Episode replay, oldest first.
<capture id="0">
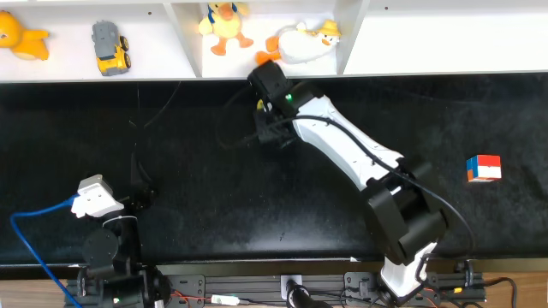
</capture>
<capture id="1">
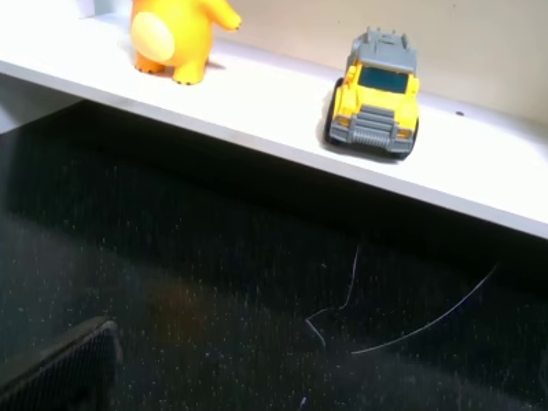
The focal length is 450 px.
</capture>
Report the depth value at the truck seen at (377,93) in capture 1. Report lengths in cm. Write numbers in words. twenty-nine centimetres
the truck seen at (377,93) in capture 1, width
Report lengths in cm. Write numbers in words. five centimetres
